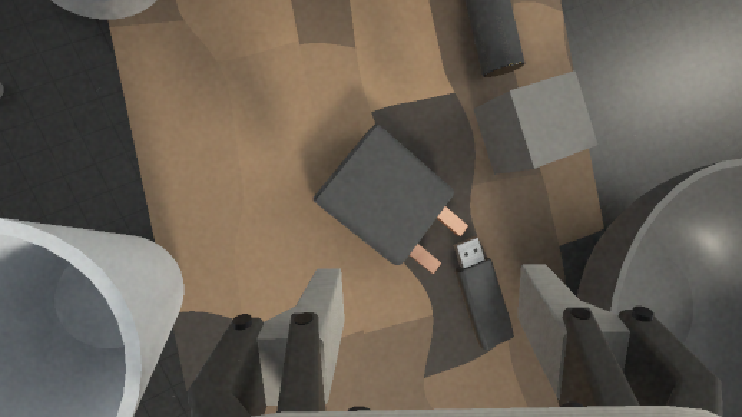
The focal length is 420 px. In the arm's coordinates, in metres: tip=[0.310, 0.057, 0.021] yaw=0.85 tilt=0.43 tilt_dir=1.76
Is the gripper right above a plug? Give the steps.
Plug: at (388, 198)
Spot straight below the gripper: (383, 265)
Error right in the image ≈ -0.001 m
Error up in the image ≈ 0.032 m
Image right, in the arm's axes = (cos(yaw), sin(yaw)) = (cos(0.85), sin(0.85)) = (0.660, 0.751)
Image up, in the arm's axes = (-sin(yaw), cos(yaw)) = (-0.751, 0.660)
Move = error right * image right + error up * image up = -0.001 * (0.660, 0.751) + 0.032 * (-0.751, 0.660) = (-0.025, 0.020) m
New position = tip + move = (0.310, 0.057) + (-0.025, 0.020) = (0.285, 0.077) m
Distance to move = sqrt((-0.025)^2 + 0.020^2) = 0.032 m
Lined up (within 0.02 m)? 0.032 >= 0.02, so no
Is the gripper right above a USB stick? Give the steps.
USB stick: at (482, 295)
Spot straight below the gripper: (383, 265)
Error right in the image ≈ 0.047 m
Error up in the image ≈ -0.016 m
Image right, in the arm's axes = (cos(yaw), sin(yaw)) = (cos(0.85), sin(0.85)) = (0.660, 0.751)
Image up, in the arm's axes = (-sin(yaw), cos(yaw)) = (-0.751, 0.660)
Move = error right * image right + error up * image up = 0.047 * (0.660, 0.751) + (-0.016) * (-0.751, 0.660) = (0.043, 0.025) m
New position = tip + move = (0.310, 0.057) + (0.043, 0.025) = (0.353, 0.082) m
Distance to move = sqrt(0.043^2 + 0.025^2) = 0.050 m
Lined up (within 0.02 m)? 0.050 >= 0.02, so no
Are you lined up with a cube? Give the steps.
Cube: at (536, 125)
Spot straight below the gripper: (383, 265)
Error right in the image ≈ 0.062 m
Error up in the image ≈ 0.063 m
Image right, in the arm's axes = (cos(yaw), sin(yaw)) = (cos(0.85), sin(0.85)) = (0.660, 0.751)
Image up, in the arm's axes = (-sin(yaw), cos(yaw)) = (-0.751, 0.660)
Move = error right * image right + error up * image up = 0.062 * (0.660, 0.751) + 0.063 * (-0.751, 0.660) = (-0.006, 0.088) m
New position = tip + move = (0.310, 0.057) + (-0.006, 0.088) = (0.304, 0.145) m
Distance to move = sqrt((-0.006)^2 + 0.088^2) = 0.088 m
Lined up (within 0.02 m)? 0.088 >= 0.02, so no
